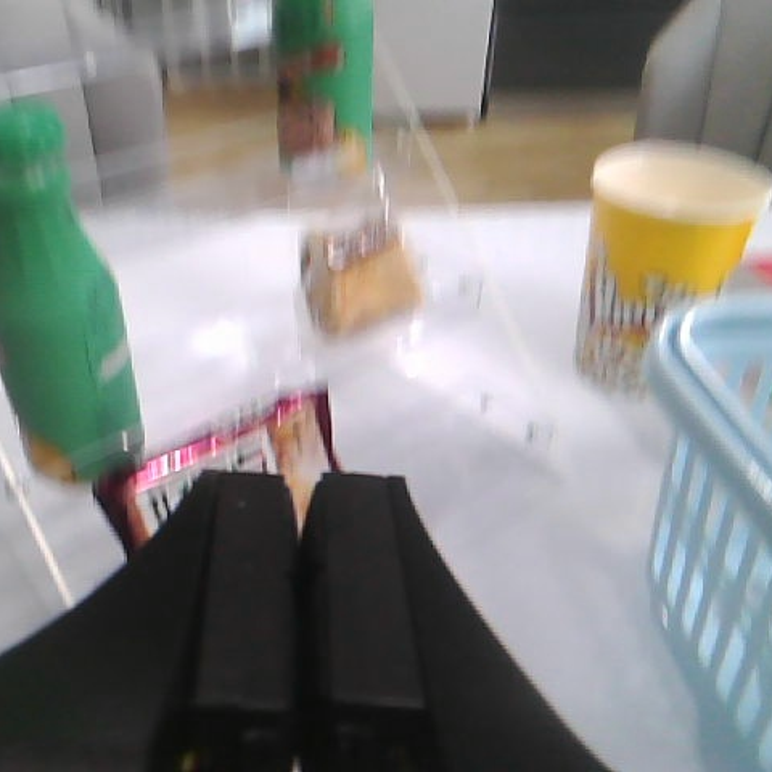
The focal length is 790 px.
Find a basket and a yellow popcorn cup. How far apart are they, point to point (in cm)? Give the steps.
Basket: at (729, 362), depth ≈ 42.0 cm
Yellow popcorn cup: at (665, 216), depth ≈ 53.4 cm
Offset in the image plane ≈ 9.8 cm
Depth offset = 53.4 - 42.0 = 11.4 cm
Straight-line distance = √(offset in the image plane² + depth offset²) = √(9.8² + 11.4²) = 15.0 cm
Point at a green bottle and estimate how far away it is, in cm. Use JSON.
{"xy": [50, 298], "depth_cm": 36.5}
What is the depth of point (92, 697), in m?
0.067
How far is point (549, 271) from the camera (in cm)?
81.8
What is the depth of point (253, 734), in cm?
7.2
